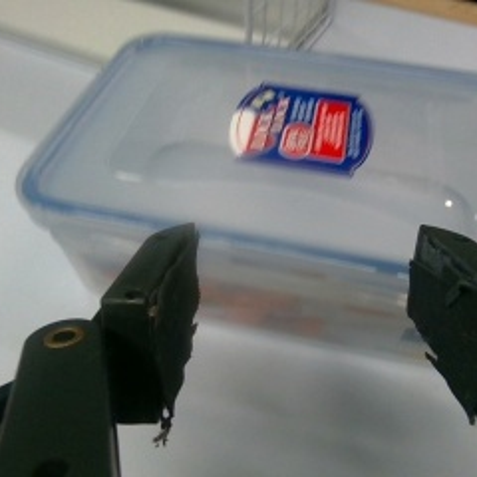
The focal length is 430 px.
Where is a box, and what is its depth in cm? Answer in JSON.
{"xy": [311, 152], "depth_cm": 15.6}
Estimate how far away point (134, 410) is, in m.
0.07
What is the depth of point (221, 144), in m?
0.17
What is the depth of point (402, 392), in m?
0.18
